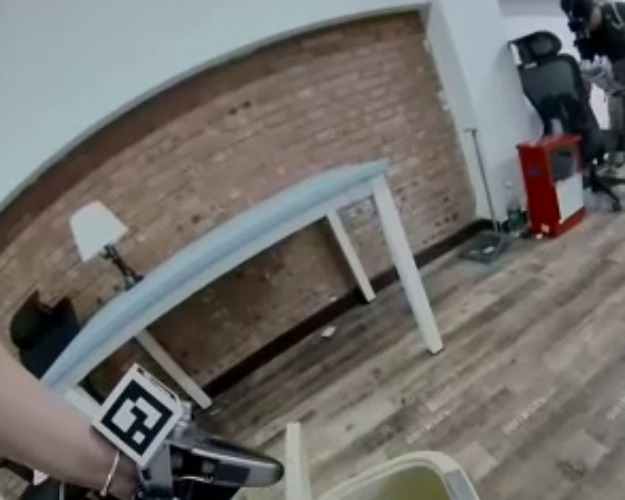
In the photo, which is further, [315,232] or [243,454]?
[315,232]

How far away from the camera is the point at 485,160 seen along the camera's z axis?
1.721m

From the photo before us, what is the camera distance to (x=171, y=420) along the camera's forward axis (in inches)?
10.44

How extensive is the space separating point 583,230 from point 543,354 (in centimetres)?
107.8

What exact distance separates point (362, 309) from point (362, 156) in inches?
32.95

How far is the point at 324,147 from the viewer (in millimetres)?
1716

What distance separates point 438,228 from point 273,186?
1012 mm

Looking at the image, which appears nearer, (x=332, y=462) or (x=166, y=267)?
(x=332, y=462)

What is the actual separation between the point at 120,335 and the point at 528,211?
6.482ft

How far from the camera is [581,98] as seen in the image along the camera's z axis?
55.59 inches

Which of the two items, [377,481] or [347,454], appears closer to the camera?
[377,481]

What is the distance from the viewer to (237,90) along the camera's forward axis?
158.0cm

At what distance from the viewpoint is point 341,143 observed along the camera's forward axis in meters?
1.733

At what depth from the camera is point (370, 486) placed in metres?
0.419

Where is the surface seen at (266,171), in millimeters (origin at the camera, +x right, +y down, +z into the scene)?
(-226, -383, 1671)

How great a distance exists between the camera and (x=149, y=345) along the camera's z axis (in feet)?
5.219

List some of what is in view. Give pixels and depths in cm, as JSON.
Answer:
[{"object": "bin", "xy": [424, 488], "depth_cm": 39.4}]

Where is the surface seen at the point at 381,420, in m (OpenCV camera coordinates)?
(0.221, 0.587, 0.996)
